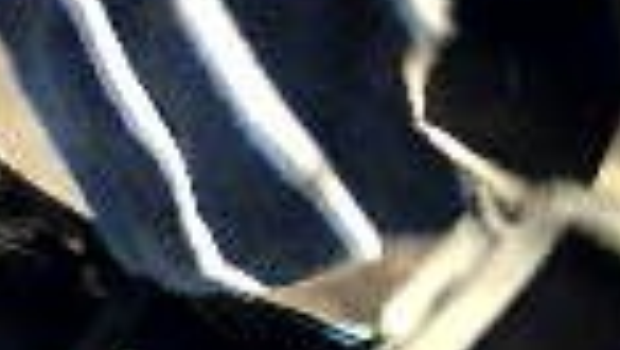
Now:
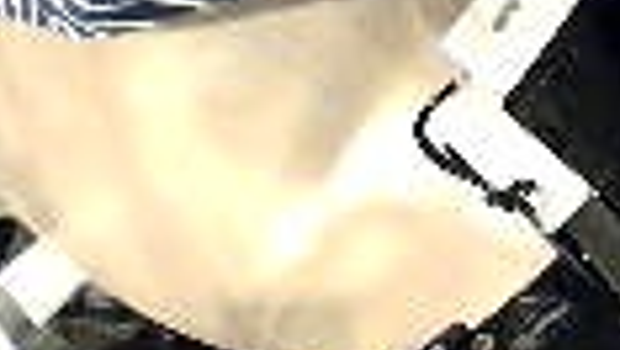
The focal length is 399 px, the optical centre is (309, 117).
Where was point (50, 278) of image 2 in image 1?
out of view
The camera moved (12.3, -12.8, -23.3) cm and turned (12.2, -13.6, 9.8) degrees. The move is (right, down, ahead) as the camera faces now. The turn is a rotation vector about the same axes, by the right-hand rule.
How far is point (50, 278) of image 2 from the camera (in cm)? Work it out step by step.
In image 1: out of view, so can't triangulate
Depth ≈ 47.1 cm
